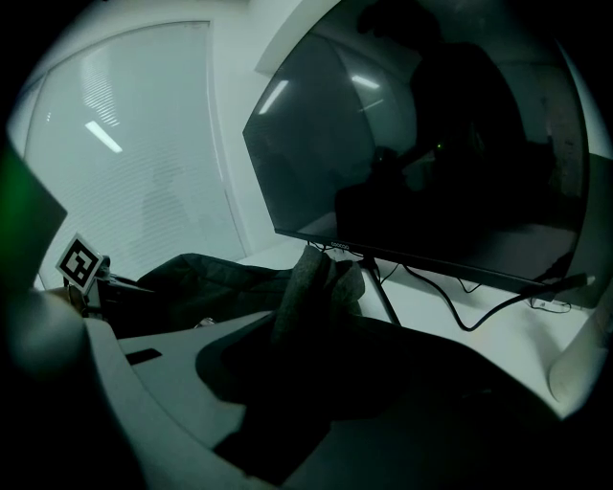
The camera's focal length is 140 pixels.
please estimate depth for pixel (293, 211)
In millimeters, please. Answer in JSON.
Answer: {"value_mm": 349}
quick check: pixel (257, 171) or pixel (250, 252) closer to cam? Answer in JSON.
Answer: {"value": "pixel (257, 171)"}
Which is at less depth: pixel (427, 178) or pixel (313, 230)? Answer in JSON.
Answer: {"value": "pixel (427, 178)"}
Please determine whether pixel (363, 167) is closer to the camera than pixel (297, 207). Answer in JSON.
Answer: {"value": true}
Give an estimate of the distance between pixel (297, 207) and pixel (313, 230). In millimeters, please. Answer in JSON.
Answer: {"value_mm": 65}
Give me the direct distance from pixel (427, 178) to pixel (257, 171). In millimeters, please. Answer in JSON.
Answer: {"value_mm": 433}
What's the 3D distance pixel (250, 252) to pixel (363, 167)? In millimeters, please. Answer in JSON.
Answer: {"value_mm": 618}
